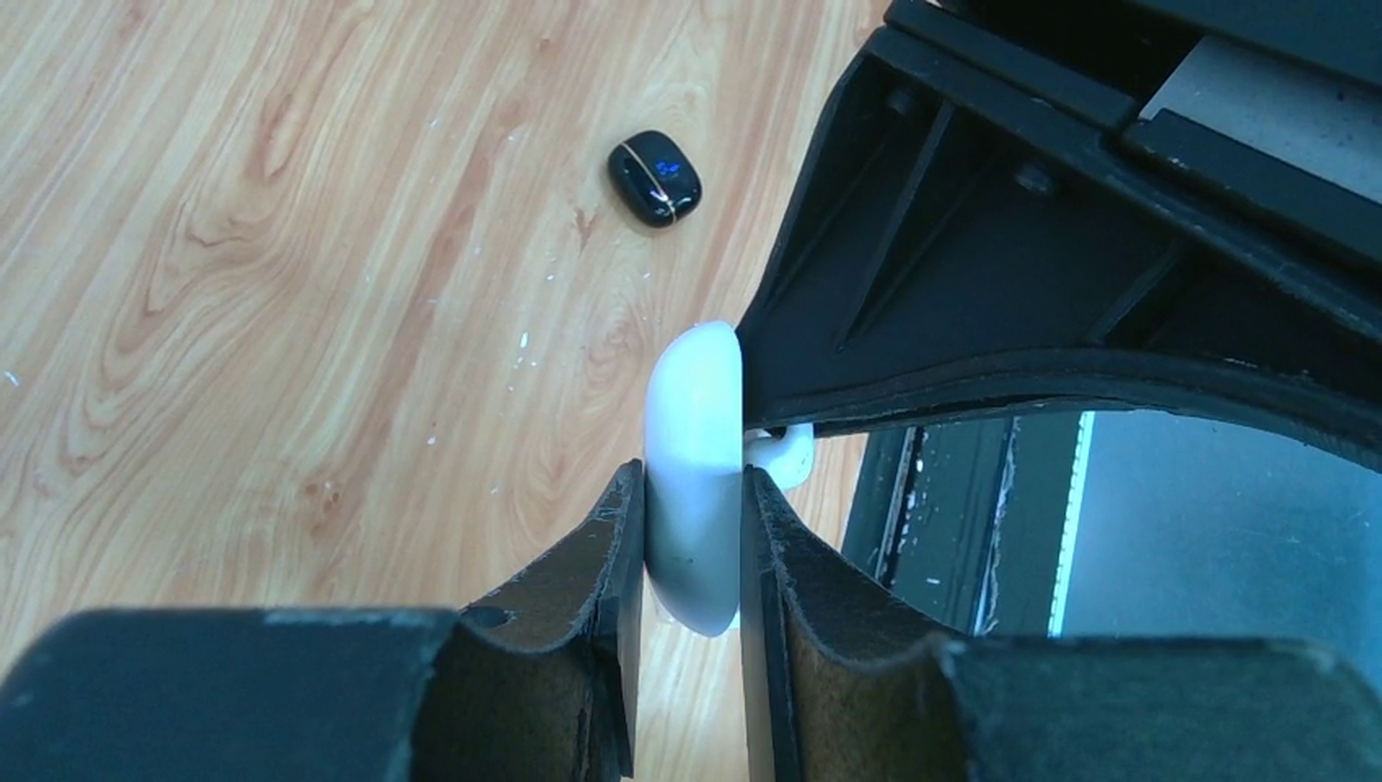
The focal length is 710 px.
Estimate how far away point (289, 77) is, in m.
0.361
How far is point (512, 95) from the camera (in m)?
0.397
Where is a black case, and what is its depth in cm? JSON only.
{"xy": [657, 178], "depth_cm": 39.1}
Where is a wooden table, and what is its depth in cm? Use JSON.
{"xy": [246, 245], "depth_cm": 34.2}
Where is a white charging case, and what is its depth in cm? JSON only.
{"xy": [698, 409], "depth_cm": 13.9}
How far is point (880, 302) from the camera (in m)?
0.125
